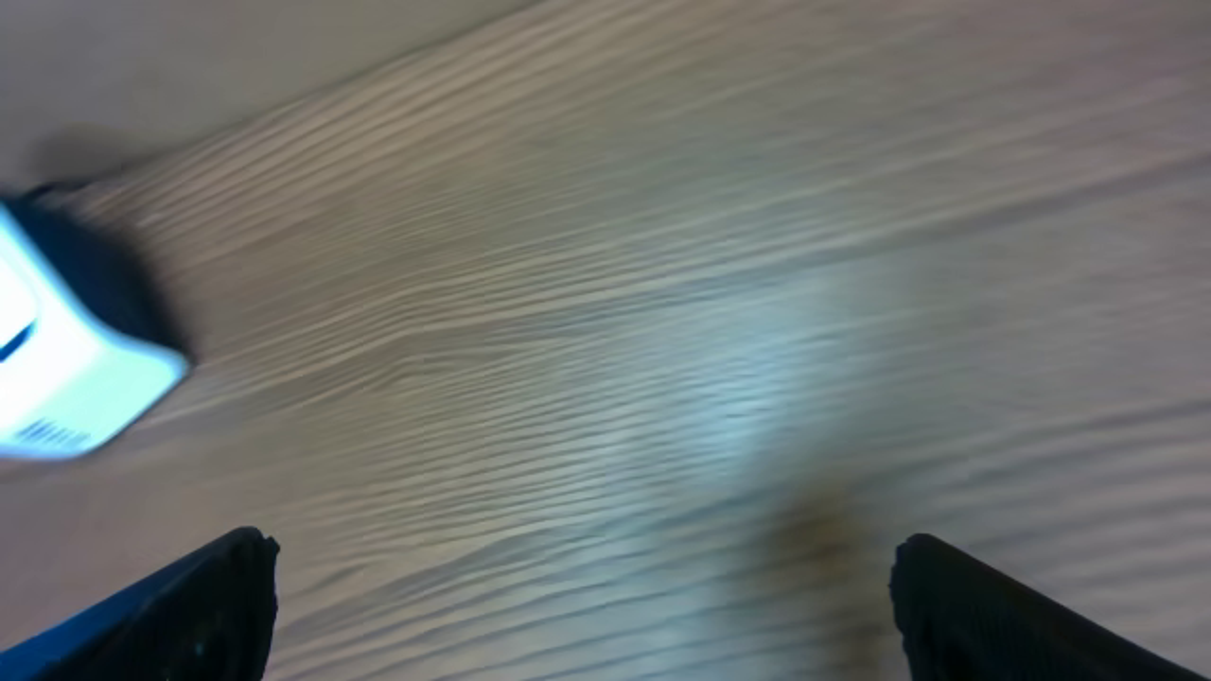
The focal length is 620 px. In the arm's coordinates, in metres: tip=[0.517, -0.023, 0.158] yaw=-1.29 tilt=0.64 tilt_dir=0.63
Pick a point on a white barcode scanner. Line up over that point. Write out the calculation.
White barcode scanner: pixel (95, 360)
Where the gripper would land: (699, 488)
Gap right in the picture ≈ -0.279 m
Gap up in the picture ≈ 0.054 m
Picture right, in the arm's axes = (cos(yaw), sin(yaw)) = (cos(-1.29), sin(-1.29)) = (0.277, -0.961)
Picture up, in the arm's axes = (-sin(yaw), cos(yaw)) = (0.961, 0.277)
Move = gap right · picture right + gap up · picture up = -0.279 · (0.277, -0.961) + 0.054 · (0.961, 0.277) = (-0.025, 0.283) m
Goal = tip + move = (0.517, -0.023) + (-0.025, 0.283) = (0.492, 0.260) m
Distance to move = √((-0.025)² + 0.283²) = 0.284 m
Lined up before moving (within 0.02 m)? 0.284 ≥ 0.02, so no
